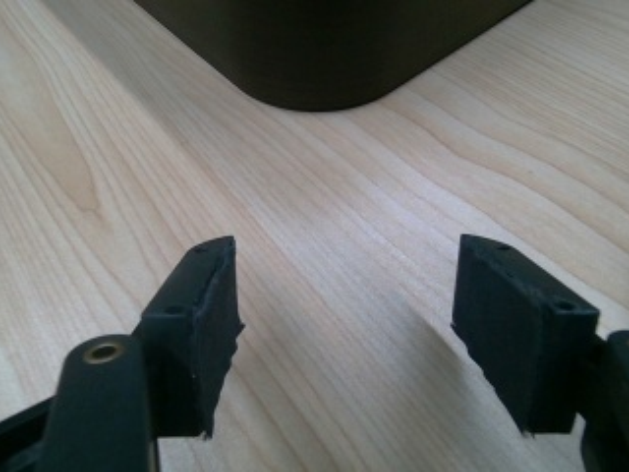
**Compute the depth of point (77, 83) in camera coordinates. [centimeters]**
About 17.3 cm.

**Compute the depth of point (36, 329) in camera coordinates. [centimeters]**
About 11.8 cm.

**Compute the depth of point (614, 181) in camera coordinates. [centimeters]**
About 14.0 cm.

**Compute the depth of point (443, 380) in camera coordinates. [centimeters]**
About 10.8 cm.

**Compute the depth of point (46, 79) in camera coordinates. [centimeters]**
About 17.5 cm.

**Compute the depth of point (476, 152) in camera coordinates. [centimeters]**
About 14.8 cm.

